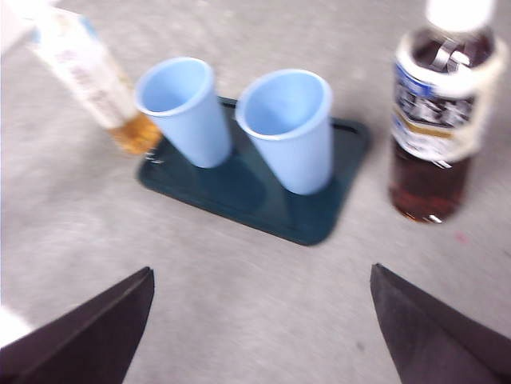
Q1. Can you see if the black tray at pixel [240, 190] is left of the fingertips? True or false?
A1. True.

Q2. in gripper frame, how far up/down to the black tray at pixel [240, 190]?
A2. The gripper should go 3.0 inches down.

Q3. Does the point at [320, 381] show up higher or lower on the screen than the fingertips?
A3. The point at [320, 381] is lower in the picture.

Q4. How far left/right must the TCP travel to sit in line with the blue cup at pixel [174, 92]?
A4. Maybe 4.0 inches left.

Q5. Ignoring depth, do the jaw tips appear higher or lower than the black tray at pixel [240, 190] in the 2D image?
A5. The jaw tips are lower in the 2D image.

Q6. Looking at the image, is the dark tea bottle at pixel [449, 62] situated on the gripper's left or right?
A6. Confirmed: right.

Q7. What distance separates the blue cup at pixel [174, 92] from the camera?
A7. Depth: 16.3 inches.

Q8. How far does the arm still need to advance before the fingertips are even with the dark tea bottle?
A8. Approximately 4.4 inches.

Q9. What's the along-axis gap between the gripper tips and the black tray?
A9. About 11.1 inches, forward only.

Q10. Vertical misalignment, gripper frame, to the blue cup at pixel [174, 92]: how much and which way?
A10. 1.1 inches up in the tool frame.

